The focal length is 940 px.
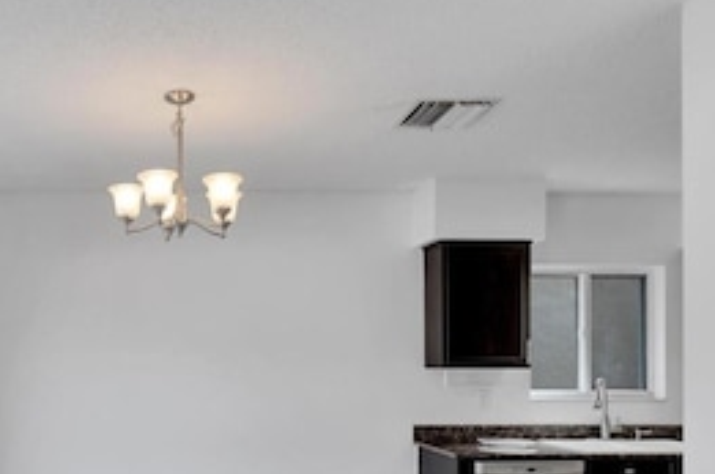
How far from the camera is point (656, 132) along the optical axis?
479 cm

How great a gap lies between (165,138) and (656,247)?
3.54 metres

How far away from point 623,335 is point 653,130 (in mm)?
2189

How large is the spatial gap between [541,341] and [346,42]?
3.61m

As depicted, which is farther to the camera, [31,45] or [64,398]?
[64,398]

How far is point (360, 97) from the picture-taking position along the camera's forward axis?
13.0ft

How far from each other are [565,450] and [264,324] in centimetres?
188

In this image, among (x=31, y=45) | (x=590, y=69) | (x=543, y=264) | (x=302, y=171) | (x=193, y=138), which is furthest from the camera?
(x=543, y=264)

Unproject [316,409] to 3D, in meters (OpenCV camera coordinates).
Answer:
(-0.26, 1.08, 5.84)

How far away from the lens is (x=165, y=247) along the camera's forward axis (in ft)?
19.0

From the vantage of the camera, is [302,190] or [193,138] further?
[302,190]

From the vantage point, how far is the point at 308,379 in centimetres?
586

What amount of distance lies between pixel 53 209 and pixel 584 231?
134 inches

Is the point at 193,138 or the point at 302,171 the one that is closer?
the point at 193,138

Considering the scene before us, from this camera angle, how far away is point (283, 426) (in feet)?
19.0

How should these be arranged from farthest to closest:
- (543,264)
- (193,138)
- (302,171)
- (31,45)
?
(543,264) → (302,171) → (193,138) → (31,45)

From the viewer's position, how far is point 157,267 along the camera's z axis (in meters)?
5.76

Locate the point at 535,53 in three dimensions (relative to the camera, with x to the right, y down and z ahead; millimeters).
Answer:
(588, -622, 3543)

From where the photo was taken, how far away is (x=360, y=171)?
17.9 ft

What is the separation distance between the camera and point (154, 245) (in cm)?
577

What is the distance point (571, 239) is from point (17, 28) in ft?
14.2

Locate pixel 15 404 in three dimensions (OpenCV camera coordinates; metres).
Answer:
(-2.11, 1.02, 5.48)

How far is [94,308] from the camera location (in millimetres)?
5661
